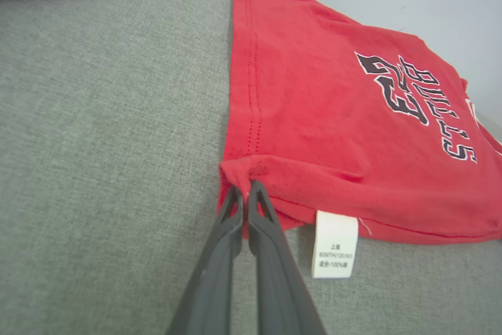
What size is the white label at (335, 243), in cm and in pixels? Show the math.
Real span ≈ 3.1 cm
Endpoints: (332, 278), (338, 214)
Span in the image = √((338 − 332)² + (278 − 214)²) = 64 px
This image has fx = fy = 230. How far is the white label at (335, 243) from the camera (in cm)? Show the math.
Depth = focal length × real span / span in the image = 230 × 3.1 / 64 = 11.1 cm
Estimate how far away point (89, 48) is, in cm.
12.1
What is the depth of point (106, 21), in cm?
13.3
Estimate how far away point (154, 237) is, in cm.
9.7
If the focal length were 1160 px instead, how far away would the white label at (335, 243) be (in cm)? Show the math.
Depth = focal length × real span / span in the image = 1160 × 3.1 / 64 = 56.2 cm
